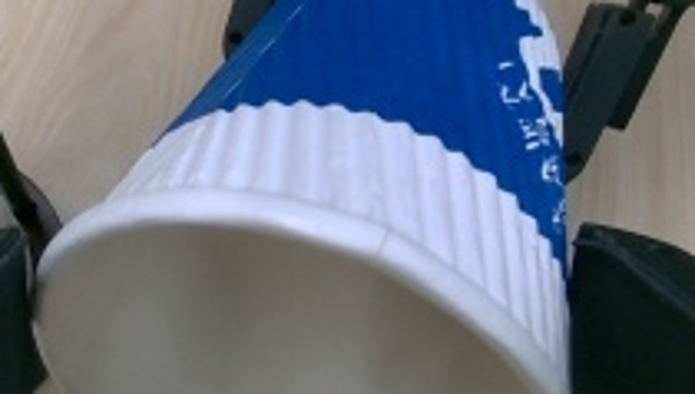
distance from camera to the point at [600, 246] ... 0.10 m
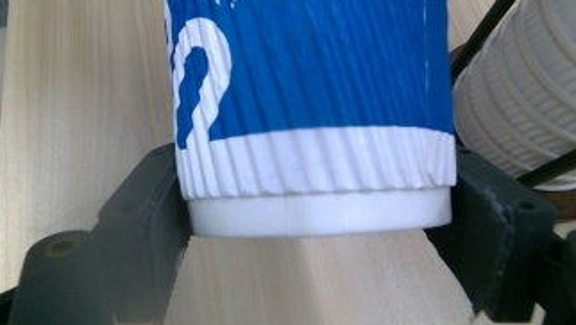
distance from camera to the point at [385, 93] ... 0.07 m
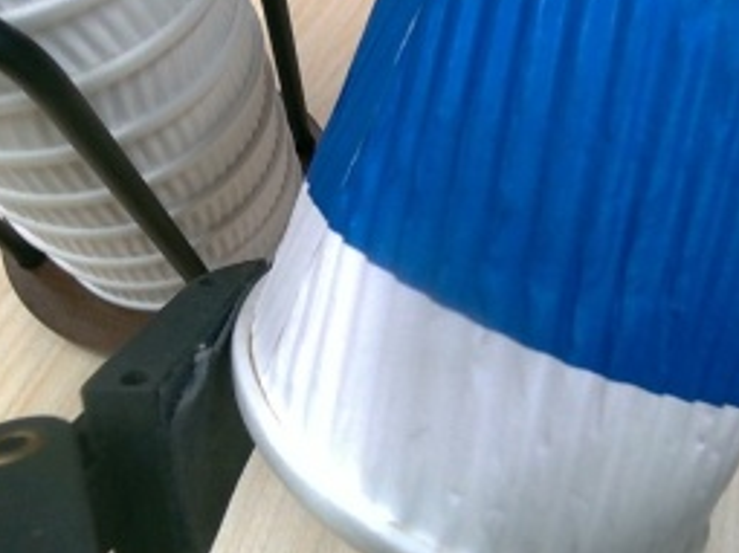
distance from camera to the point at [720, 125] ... 0.04 m
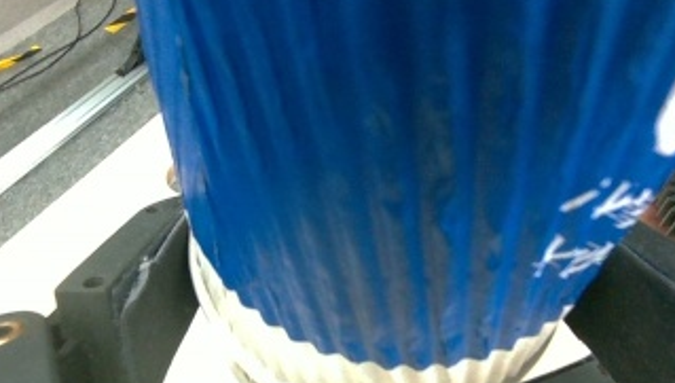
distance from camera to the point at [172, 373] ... 0.36 m
